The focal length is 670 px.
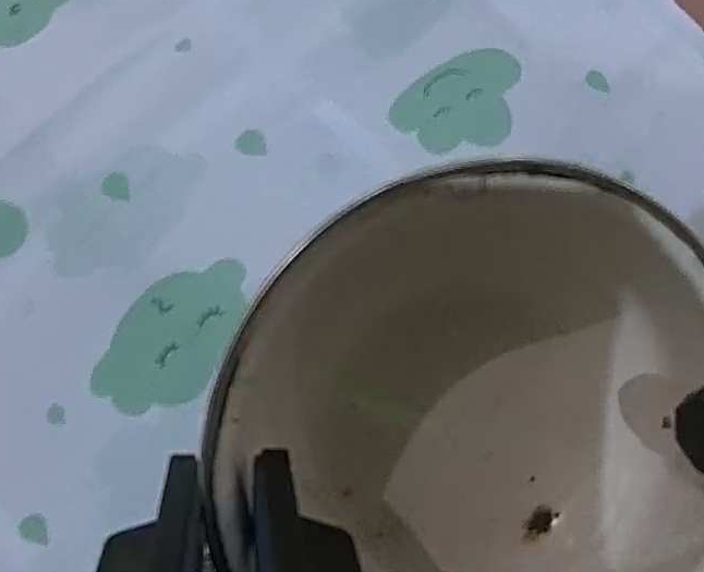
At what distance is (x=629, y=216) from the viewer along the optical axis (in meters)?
0.12

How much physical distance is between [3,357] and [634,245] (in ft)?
0.74

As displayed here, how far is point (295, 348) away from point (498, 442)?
5.5cm

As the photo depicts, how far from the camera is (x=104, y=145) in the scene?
26.0 cm

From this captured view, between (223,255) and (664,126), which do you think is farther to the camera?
(664,126)

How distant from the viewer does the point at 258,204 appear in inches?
10.28

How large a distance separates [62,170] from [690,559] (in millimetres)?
257

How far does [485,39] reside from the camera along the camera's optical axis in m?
0.29

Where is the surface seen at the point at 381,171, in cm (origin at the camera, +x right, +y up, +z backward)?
(1.3, 4.6, -27.0)

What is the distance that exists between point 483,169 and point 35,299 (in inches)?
7.67

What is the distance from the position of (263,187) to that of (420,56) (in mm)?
95

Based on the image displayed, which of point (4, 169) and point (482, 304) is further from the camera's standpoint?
point (4, 169)

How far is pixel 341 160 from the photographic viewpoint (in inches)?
10.60

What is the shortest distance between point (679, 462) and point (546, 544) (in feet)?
0.12

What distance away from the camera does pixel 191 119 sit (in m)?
0.27

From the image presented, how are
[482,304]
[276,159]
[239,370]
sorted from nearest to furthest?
[239,370], [482,304], [276,159]

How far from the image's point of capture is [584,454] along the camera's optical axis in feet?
0.47

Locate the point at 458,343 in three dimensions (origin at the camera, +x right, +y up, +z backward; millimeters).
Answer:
(24, -13, -147)

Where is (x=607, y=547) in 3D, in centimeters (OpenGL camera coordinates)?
(5.9, -5.6, -13.3)

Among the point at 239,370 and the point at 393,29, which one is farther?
the point at 393,29

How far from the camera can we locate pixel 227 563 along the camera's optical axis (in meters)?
0.10

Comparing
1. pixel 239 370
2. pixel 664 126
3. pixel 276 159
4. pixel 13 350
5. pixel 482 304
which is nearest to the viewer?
pixel 239 370

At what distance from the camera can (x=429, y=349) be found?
0.480 feet
